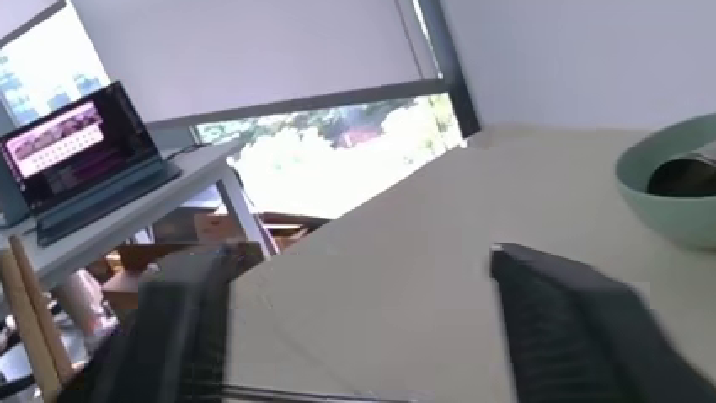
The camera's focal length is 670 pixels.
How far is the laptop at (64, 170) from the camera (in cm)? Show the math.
True size ~ 29.0 cm
Edge pixels: (20, 193), (146, 130)
Apparent size = sqrt((146 - 20)**2 + (193 - 130)**2) = 141 px
Distance = focal length * true size / apparent size = 670 * 29.0 / 141 = 137.8 cm
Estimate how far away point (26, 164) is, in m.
1.36
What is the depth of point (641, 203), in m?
0.46
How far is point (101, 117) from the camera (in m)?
1.35
